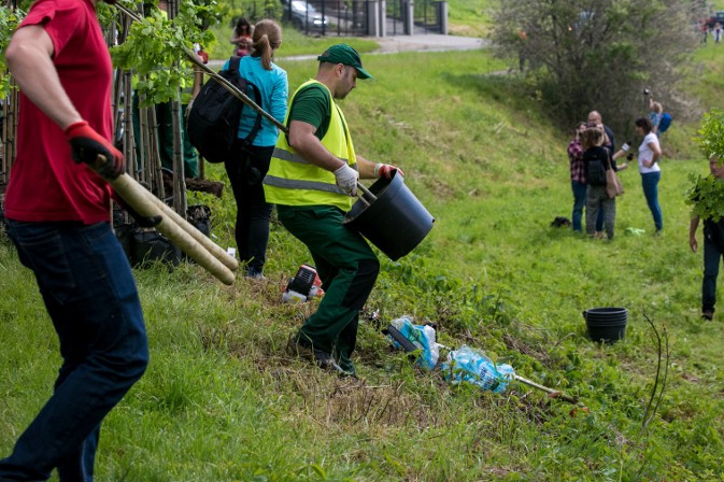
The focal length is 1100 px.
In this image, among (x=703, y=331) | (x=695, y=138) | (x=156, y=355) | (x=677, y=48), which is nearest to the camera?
(x=156, y=355)

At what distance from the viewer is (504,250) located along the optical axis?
15785mm

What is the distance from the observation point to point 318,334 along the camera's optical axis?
6.49m

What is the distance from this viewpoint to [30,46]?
128 inches

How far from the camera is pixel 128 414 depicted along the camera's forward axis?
5.10 metres

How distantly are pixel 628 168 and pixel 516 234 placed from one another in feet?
29.5

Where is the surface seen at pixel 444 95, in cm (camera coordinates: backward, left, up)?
(-2731, -206, 363)

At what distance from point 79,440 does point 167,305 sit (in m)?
3.41

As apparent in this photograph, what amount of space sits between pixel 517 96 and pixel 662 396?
73.8 ft

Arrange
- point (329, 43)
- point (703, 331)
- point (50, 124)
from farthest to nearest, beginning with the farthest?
1. point (329, 43)
2. point (703, 331)
3. point (50, 124)

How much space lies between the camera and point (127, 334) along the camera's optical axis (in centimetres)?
365

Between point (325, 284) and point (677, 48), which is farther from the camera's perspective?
point (677, 48)

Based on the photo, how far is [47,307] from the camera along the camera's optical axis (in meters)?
3.70

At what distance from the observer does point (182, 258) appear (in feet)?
27.2

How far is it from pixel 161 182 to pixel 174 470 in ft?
14.4

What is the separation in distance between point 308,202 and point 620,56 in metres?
23.6

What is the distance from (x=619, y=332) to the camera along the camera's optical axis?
10.9 meters

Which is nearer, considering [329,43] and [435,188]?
[435,188]

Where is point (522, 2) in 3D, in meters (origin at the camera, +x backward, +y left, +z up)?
(-29.46, -4.30, 6.40)

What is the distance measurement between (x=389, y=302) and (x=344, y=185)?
2.80m

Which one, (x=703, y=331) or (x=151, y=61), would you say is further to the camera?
(x=703, y=331)

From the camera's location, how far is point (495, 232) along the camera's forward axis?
16.9 metres

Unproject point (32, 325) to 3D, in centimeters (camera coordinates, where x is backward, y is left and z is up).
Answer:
(-648, 196, -50)
